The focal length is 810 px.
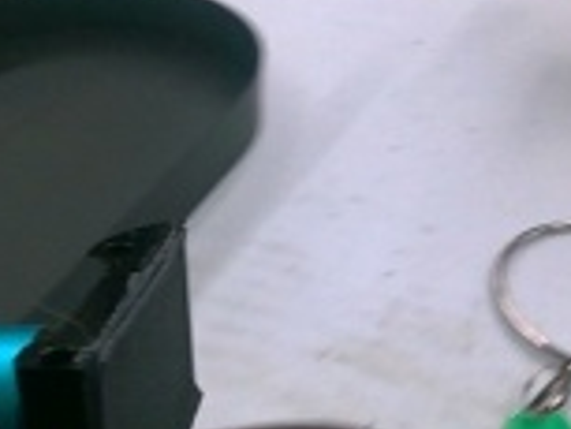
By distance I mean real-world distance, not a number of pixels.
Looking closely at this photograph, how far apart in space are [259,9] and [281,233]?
19.5 cm

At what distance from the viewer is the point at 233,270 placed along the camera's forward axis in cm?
29.4

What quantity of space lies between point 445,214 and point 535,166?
0.194ft

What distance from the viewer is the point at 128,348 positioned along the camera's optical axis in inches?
3.23

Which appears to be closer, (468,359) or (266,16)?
(468,359)

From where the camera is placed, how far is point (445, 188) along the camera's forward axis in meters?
0.339

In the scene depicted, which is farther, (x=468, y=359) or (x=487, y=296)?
(x=487, y=296)

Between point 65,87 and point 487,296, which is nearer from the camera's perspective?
point 487,296

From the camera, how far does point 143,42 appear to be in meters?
0.415

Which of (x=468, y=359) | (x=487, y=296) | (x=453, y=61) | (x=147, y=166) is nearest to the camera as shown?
(x=468, y=359)

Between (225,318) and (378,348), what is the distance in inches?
2.07

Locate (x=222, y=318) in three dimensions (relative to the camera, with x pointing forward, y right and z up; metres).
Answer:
(0.275, -0.021, -0.036)

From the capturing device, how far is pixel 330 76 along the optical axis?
1.336 feet

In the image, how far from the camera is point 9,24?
0.406 metres

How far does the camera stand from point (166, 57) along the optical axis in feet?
1.342

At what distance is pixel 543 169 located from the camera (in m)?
0.353

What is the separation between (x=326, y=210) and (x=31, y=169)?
4.77 inches

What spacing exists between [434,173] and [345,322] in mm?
100

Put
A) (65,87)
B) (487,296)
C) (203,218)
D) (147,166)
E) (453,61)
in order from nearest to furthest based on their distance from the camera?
(487,296)
(203,218)
(147,166)
(65,87)
(453,61)

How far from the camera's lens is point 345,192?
1.096 ft

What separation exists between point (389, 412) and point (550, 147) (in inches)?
6.93

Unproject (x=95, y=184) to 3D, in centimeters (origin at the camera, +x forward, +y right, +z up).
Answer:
(33.1, -7.5, 1.1)

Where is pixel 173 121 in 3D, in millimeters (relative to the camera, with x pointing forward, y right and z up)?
(370, -49, 41)
